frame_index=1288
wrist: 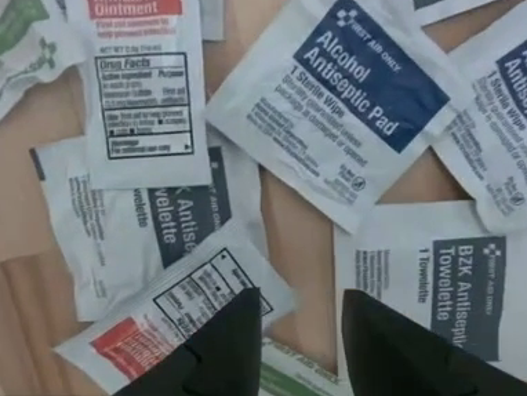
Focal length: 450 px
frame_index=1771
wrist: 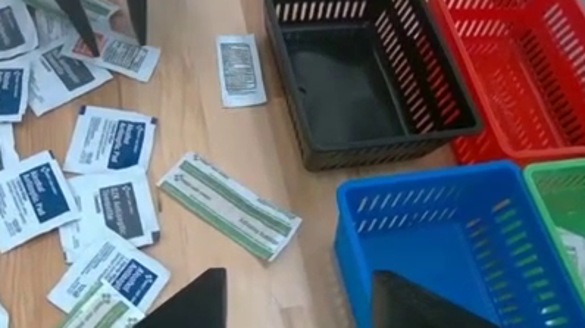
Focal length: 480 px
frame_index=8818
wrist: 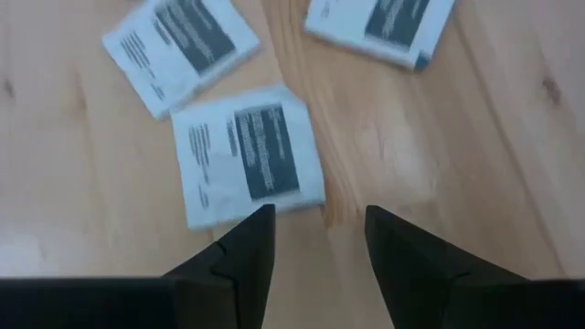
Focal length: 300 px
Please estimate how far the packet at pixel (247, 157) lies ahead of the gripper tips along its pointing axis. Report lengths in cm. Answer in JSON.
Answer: {"answer_cm": 1.8}
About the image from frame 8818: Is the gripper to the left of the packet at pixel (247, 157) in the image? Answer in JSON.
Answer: {"answer": false}
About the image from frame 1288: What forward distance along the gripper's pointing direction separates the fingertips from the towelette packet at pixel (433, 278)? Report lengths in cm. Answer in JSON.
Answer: {"answer_cm": 1.3}
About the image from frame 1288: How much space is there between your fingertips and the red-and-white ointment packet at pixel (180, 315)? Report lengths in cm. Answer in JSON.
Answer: {"answer_cm": 3.5}
